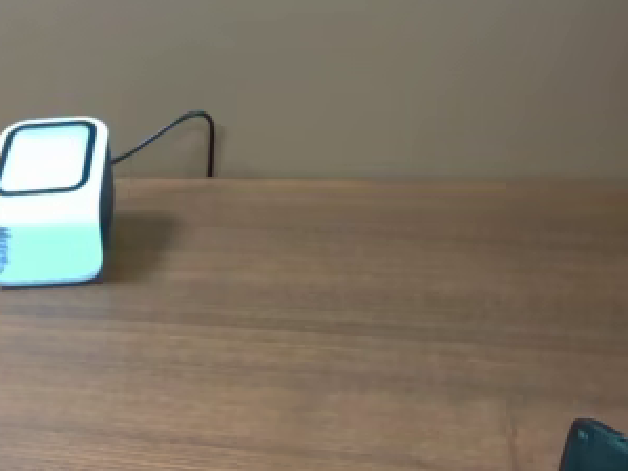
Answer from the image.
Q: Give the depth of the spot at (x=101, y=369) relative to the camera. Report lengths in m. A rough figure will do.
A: Approx. 0.40 metres
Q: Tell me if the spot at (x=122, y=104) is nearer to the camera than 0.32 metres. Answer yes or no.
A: No
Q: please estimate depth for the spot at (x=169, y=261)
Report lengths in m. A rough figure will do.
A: Approx. 0.51 metres
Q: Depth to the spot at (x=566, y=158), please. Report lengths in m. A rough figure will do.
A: Approx. 0.62 metres
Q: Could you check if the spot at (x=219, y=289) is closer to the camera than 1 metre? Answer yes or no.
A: Yes
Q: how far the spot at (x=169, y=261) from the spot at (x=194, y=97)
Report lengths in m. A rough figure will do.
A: Approx. 0.18 metres
